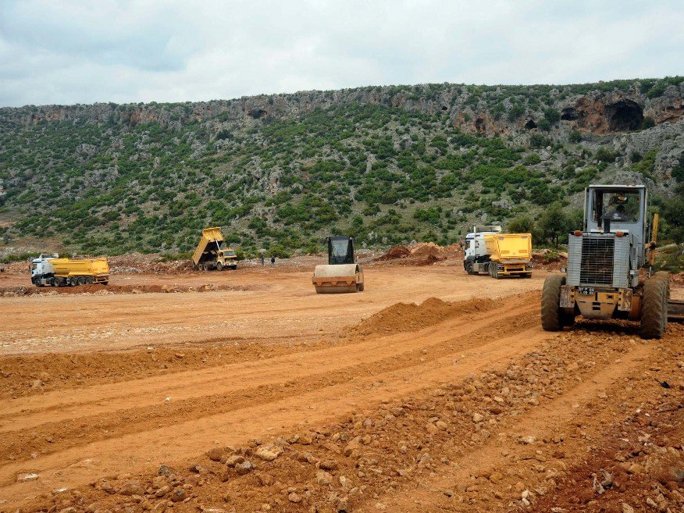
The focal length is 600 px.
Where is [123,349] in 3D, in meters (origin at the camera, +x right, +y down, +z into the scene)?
(-4.81, 2.05, 13.05)

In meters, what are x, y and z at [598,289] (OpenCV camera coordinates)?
(5.35, 0.68, 12.49)

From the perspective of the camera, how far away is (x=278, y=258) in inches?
2128

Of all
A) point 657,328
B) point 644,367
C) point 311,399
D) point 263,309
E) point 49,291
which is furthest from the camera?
point 49,291

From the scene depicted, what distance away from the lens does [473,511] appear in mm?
5213

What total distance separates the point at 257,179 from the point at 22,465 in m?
68.3

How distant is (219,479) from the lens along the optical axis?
18.5 feet

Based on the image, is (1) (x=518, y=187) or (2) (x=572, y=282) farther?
(1) (x=518, y=187)

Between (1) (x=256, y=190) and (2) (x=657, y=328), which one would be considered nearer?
(2) (x=657, y=328)

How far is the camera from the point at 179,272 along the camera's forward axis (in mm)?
45636

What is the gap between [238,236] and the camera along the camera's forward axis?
208 feet

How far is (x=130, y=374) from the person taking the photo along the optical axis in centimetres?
1025

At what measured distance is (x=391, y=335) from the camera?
13960mm

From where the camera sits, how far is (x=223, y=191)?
74.0 metres

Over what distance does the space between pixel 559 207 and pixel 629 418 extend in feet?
143

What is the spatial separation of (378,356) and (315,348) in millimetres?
1816

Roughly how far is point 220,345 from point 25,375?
4391 mm

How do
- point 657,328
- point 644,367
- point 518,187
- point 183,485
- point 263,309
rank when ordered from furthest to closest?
point 518,187
point 263,309
point 657,328
point 644,367
point 183,485

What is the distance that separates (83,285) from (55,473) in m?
29.7

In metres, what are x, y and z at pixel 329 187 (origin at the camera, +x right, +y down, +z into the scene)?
(-1.52, -8.06, 69.80)

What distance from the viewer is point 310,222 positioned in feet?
211

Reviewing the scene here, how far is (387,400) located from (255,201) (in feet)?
206

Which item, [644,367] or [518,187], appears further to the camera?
[518,187]
